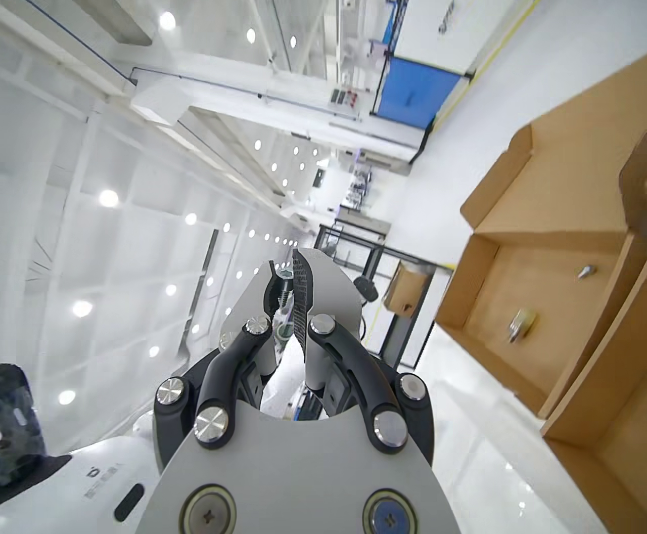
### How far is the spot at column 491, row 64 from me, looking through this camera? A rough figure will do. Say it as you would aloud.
Two hundred thirty-four centimetres

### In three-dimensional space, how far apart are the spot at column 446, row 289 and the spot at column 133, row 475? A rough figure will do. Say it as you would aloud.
Seventy-two centimetres

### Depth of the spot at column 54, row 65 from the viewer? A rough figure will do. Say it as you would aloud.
Two hundred six centimetres

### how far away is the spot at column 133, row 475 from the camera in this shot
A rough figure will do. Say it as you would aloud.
Forty-three centimetres

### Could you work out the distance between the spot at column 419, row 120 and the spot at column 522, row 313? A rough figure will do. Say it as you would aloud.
Four hundred sixty-three centimetres

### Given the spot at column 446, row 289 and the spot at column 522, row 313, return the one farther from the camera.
The spot at column 446, row 289

